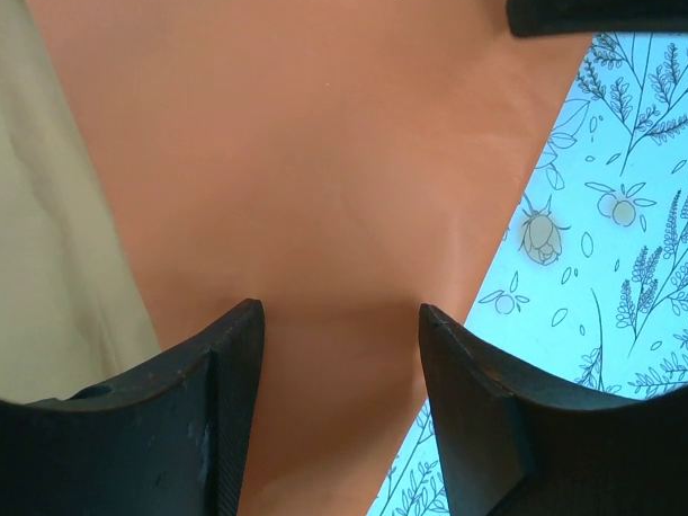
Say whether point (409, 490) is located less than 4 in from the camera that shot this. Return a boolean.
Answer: false
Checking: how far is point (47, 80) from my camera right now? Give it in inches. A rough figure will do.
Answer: Around 6 in.
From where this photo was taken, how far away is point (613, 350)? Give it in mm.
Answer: Approximately 176 mm.
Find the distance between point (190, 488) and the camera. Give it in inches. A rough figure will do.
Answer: Its depth is about 3 in.
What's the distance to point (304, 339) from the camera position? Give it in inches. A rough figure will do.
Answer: About 6 in.
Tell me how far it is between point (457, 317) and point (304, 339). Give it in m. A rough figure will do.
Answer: It's about 0.06 m.
